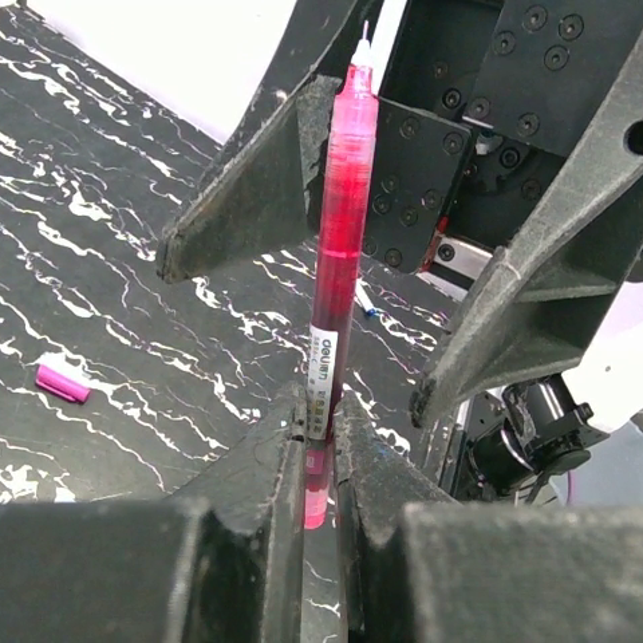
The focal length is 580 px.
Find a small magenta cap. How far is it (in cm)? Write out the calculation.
Position in the image: (52, 381)
Edges: (37, 373), (87, 396)
Apparent span = √((87 − 37)² + (396 − 373)²) = 55 px
Physical span ≈ 4.1 cm
Distance = focal length × physical span ÷ apparent span = 580 × 4.1 ÷ 55 = 43.2 cm
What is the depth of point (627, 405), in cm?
48.8
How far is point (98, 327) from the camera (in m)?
0.498
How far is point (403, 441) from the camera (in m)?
0.582
